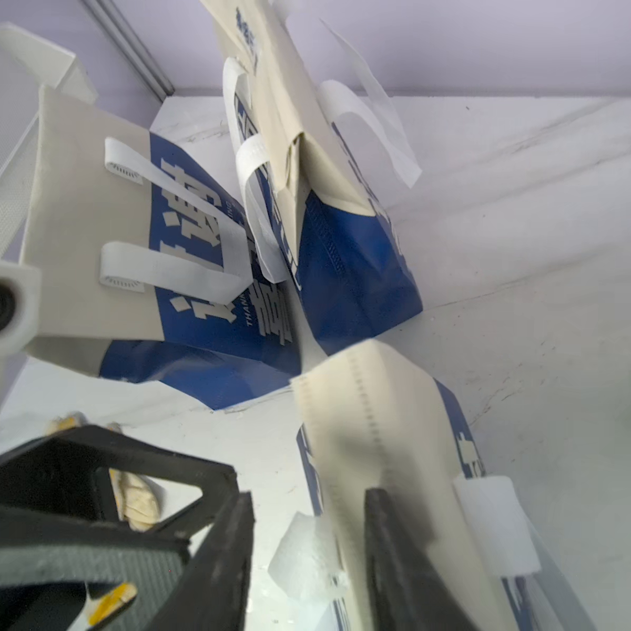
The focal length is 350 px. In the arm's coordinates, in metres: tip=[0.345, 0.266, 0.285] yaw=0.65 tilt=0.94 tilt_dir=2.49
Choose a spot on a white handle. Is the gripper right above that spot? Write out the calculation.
White handle: at (162, 270)
Spot straight below the gripper: (329, 505)
Error right in the image ≈ -0.134 m
Error up in the image ≈ 0.132 m
Image right, in the arm's axes = (cos(yaw), sin(yaw)) = (cos(0.65), sin(0.65)) = (0.796, 0.605)
Image up, in the arm's axes = (-sin(yaw), cos(yaw)) = (-0.605, 0.796)
Move = error right × image right + error up × image up = -0.134 × (0.796, 0.605) + 0.132 × (-0.605, 0.796) = (-0.187, 0.024) m
Goal = tip + move = (0.345, 0.266) + (-0.187, 0.024) = (0.158, 0.290) m
Length of the move = √((-0.187)² + 0.024²) = 0.189 m
Lined up (within 0.02 m)? 0.189 ≥ 0.02, so no
